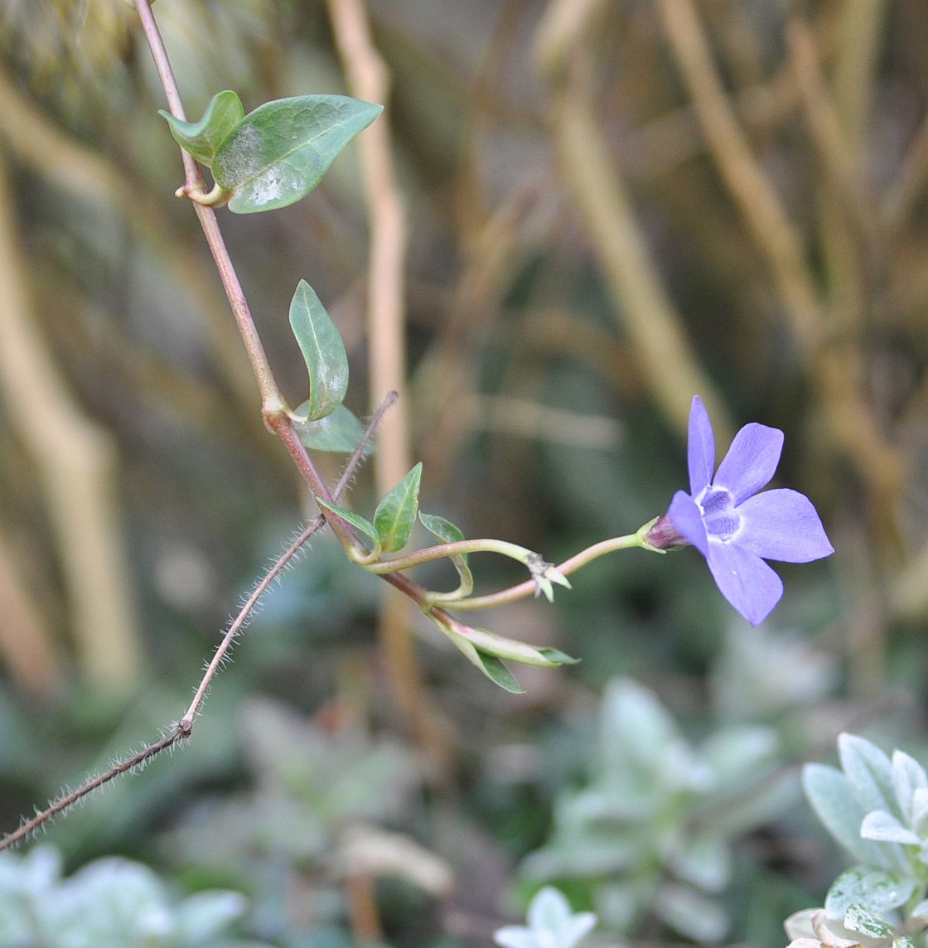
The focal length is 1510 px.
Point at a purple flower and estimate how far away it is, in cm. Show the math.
Position in the image: (745, 515)
Endpoints: (698, 395), (775, 604)
Span in pixels = √((775 − 698)² + (604 − 395)²) = 223 px
Real span ≈ 3.1 cm
Depth = focal length × real span ÷ span in pixels = 1510 × 3.1 ÷ 223 = 21.0 cm
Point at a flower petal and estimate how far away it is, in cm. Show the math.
Position in the image: (782, 527)
Endpoints: (737, 510), (833, 548)
Span in pixels = √((833 − 737)² + (548 − 510)²) = 103 px
Real span ≈ 1.5 cm
Depth = focal length × real span ÷ span in pixels = 1510 × 1.5 ÷ 103 = 22.0 cm
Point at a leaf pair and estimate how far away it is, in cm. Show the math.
Position in the image: (272, 144)
Endpoints: (195, 157), (382, 110)
Span in pixels = √((382 − 195)² + (157 − 110)²) = 193 px
Real span ≈ 2.7 cm
Depth = focal length × real span ÷ span in pixels = 1510 × 2.7 ÷ 193 = 21.1 cm
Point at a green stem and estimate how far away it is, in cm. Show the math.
Position in the image: (561, 568)
Endpoints: (447, 607), (640, 538)
Span in pixels = √((640 − 447)² + (607 − 538)²) = 205 px
Real span ≈ 2.8 cm
Depth = focal length × real span ÷ span in pixels = 1510 × 2.8 ÷ 205 = 20.6 cm
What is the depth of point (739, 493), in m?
0.219
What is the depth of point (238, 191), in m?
0.213
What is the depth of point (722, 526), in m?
0.221
